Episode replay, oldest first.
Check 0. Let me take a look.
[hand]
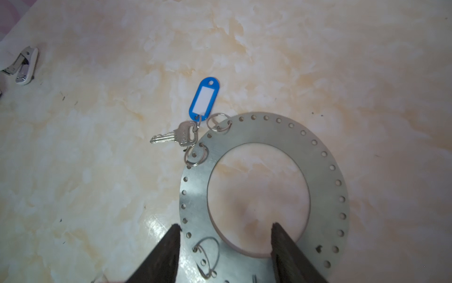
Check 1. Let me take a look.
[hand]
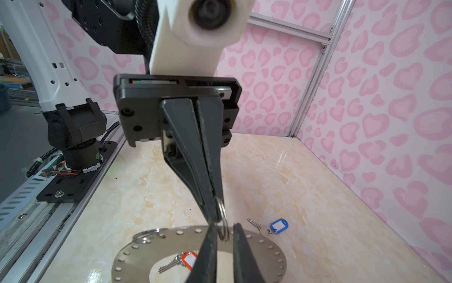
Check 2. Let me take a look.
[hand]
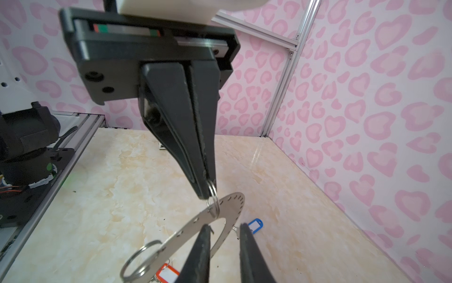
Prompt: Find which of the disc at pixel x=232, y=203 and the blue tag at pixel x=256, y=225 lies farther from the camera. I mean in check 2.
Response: My answer is the blue tag.

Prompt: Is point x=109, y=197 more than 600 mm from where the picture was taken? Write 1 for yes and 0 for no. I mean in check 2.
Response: 0

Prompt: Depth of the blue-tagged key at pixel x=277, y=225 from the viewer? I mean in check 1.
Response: I'd estimate 348 mm.

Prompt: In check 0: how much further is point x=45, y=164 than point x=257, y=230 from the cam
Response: Point x=45, y=164 is farther by 66 mm.

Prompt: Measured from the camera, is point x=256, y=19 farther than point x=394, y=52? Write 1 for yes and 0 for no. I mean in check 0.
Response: 1

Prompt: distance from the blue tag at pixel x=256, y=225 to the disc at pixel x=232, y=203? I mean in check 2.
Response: The distance is about 277 mm.

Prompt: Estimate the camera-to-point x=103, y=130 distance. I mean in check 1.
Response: Roughly 350 mm.

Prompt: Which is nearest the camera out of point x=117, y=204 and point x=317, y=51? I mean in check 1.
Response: Closer: point x=117, y=204

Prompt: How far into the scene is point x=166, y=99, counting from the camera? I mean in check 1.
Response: Close to 107 mm.

